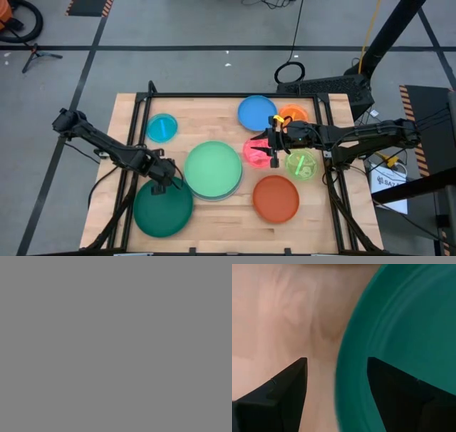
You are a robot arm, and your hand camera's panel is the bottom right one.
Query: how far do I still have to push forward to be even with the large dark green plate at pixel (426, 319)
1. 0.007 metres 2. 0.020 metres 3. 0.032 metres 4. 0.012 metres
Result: 3
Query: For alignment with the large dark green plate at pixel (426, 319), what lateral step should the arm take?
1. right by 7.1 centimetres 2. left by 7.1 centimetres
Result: 1
